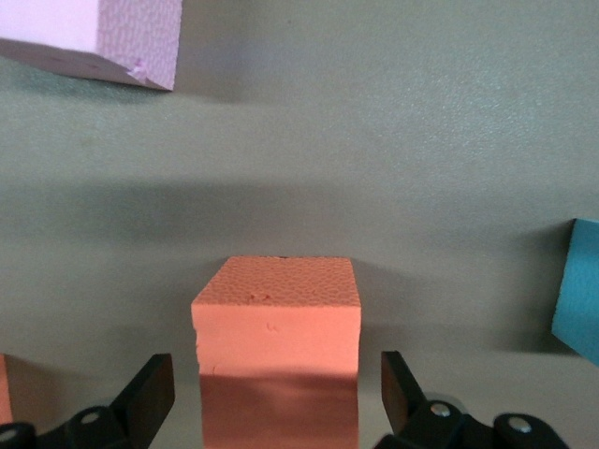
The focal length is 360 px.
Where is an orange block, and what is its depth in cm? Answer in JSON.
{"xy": [277, 318], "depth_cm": 12.4}
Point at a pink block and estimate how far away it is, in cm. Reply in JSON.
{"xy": [122, 41], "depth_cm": 12.6}
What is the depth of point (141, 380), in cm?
12.6
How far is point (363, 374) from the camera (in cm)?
19.0
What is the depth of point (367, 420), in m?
0.195
